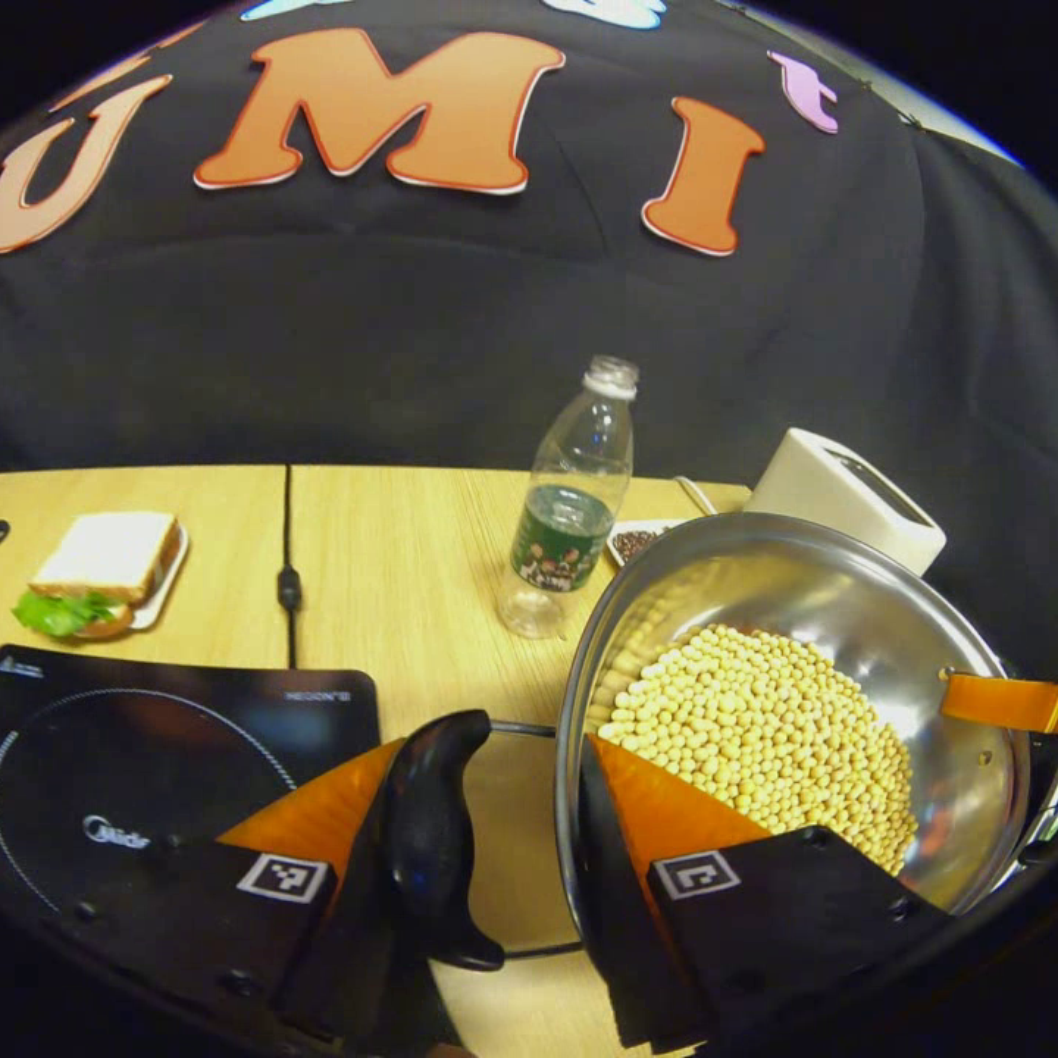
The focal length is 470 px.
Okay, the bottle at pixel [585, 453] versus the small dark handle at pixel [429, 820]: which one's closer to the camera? That's the small dark handle.
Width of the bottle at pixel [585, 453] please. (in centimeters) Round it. About 5 centimeters, judging by the image.
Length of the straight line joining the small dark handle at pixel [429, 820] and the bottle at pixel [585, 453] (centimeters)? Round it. Just about 20 centimeters.
